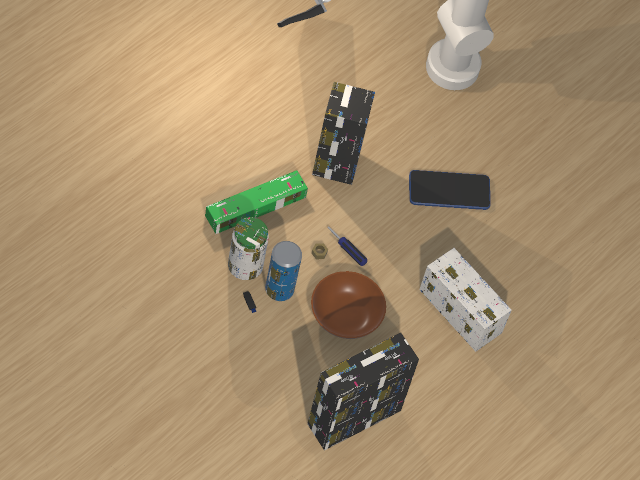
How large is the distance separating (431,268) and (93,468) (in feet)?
2.274

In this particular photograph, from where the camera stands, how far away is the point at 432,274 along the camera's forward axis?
3.762 metres

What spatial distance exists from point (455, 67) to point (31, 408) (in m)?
1.053

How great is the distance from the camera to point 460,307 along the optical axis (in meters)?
3.743

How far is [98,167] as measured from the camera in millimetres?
3888

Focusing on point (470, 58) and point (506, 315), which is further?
point (470, 58)

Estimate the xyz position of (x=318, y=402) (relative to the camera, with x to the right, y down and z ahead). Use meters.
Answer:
(-0.003, 0.275, 3.578)

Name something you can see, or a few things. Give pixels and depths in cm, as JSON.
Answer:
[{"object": "screwdriver", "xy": [350, 249], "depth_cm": 384.4}, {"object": "box", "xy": [465, 299], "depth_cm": 373.5}]

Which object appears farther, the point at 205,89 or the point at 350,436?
the point at 205,89

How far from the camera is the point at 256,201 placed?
151.57 inches

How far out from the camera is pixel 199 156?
154.54 inches

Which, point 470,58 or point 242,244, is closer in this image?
point 242,244

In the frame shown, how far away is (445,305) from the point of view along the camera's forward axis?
378.6cm

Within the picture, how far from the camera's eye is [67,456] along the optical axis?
359.8cm

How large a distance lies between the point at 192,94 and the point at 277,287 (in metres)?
0.464

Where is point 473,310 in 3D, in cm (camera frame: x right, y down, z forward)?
(27.0, 12.4, 372.6)

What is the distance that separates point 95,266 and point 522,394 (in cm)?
79.5

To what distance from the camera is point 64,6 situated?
4057 millimetres
